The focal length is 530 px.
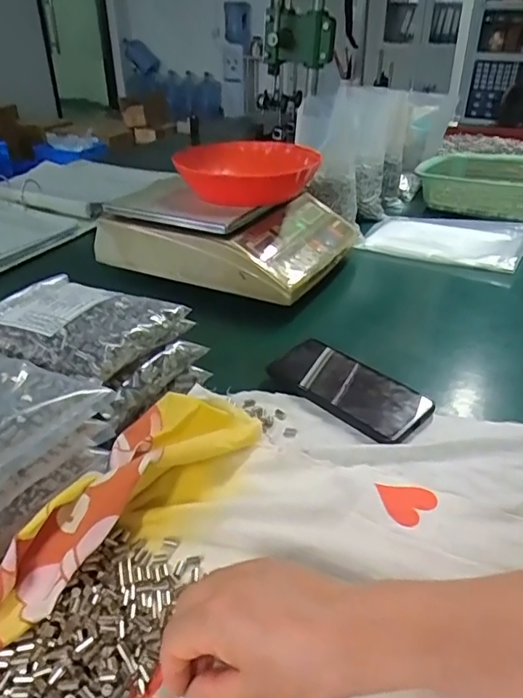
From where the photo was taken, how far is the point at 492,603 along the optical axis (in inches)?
10.78

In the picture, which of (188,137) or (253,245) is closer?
(253,245)

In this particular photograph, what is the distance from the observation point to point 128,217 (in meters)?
0.73

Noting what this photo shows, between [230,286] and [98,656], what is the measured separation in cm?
47.8

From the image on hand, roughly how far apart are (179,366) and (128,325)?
68 mm

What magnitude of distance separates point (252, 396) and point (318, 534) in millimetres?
184

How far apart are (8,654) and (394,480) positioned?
0.29m

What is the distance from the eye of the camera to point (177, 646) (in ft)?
0.91

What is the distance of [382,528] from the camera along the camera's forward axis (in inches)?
15.61

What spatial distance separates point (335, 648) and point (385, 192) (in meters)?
0.94

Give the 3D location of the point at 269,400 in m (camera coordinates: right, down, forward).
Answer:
(0.008, 0.052, 0.538)

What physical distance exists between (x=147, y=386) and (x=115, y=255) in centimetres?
34.7

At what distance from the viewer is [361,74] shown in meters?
1.70

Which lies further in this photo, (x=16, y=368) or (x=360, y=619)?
(x=16, y=368)

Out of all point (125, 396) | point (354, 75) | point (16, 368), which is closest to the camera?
point (16, 368)

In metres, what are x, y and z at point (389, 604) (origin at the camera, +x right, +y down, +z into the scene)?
(0.065, 0.130, 0.272)

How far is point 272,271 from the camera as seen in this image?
672mm

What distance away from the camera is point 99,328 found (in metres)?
0.46

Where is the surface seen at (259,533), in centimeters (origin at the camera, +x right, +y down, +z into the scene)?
(-0.1, 13.4, 38.6)

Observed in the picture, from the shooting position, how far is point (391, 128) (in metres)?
1.00

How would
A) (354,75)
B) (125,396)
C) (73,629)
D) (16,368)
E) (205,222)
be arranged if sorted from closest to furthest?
(73,629) → (16,368) → (125,396) → (205,222) → (354,75)

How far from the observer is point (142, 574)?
0.37 metres

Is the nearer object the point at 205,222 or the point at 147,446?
the point at 147,446
